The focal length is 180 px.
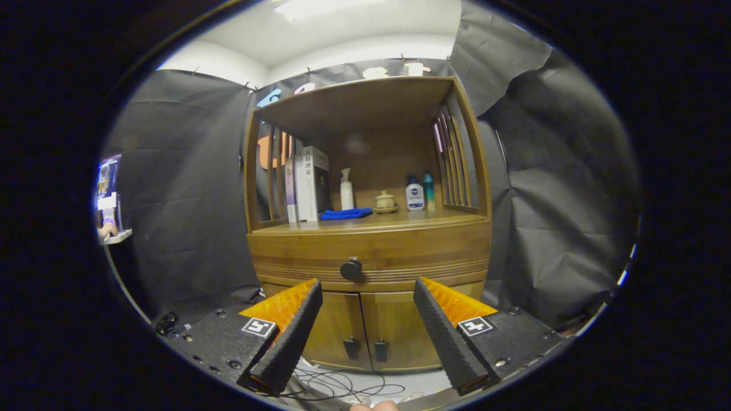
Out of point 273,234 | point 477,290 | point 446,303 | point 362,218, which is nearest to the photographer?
point 446,303

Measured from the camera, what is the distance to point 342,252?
0.335m

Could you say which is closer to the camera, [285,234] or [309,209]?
[285,234]

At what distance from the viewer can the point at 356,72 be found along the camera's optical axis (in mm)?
1078

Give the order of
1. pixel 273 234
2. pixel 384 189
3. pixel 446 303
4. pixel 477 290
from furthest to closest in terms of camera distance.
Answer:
pixel 384 189 > pixel 273 234 > pixel 477 290 > pixel 446 303

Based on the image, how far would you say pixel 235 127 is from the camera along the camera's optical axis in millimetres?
947

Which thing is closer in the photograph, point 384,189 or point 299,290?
point 299,290

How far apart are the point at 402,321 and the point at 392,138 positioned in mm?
681

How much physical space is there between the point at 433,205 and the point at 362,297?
1.475ft

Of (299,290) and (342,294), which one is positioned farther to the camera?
(342,294)

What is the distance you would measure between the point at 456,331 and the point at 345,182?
2.074 feet

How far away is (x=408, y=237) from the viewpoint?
0.317m

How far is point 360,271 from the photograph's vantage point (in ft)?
0.962

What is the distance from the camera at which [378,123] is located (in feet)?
1.909

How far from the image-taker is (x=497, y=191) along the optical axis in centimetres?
80.1

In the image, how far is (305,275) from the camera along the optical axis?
34.8cm

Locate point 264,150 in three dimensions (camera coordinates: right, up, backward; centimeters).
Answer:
(-74.7, 47.1, -107.2)

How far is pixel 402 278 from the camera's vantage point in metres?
0.320

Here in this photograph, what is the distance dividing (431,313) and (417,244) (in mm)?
224

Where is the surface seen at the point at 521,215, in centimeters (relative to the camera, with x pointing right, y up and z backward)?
(78.4, -3.9, -71.0)

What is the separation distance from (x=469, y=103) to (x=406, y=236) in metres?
0.368

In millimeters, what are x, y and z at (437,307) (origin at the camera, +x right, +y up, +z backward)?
(42, -70, -93)

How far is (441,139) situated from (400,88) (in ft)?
0.821
